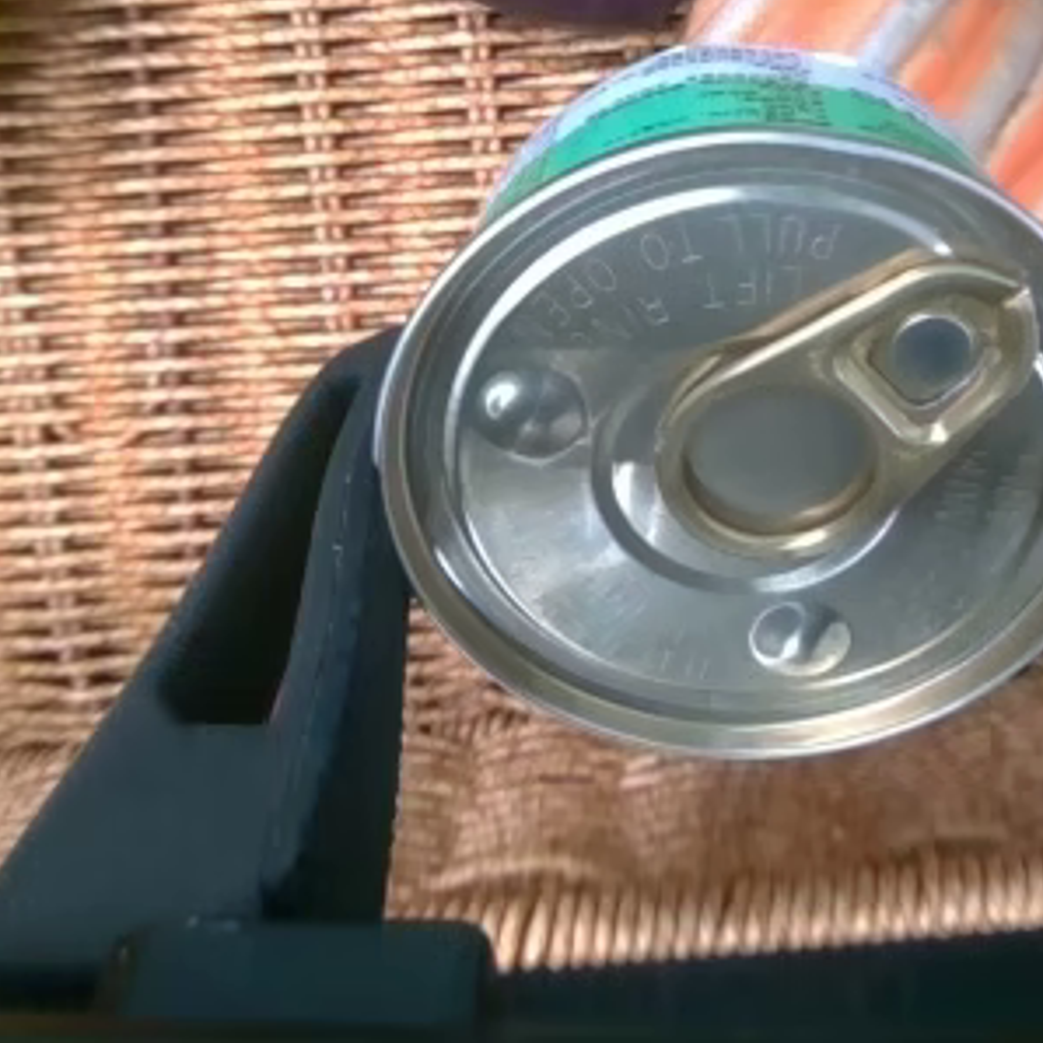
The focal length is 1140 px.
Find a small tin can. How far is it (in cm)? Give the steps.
Position in the image: (761, 435)
Edges: (501, 681), (993, 189)
Size in pixels = sqrt((993 - 501)^2 + (681 - 189)^2) = 696 px
Physical size ≈ 6.6 cm
Depth = focal length * physical size / size in pixels = 1140 * 6.6 / 696 = 10.8 cm
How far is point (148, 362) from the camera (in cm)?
20.3
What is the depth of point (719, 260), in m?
0.10
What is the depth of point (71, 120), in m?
0.20
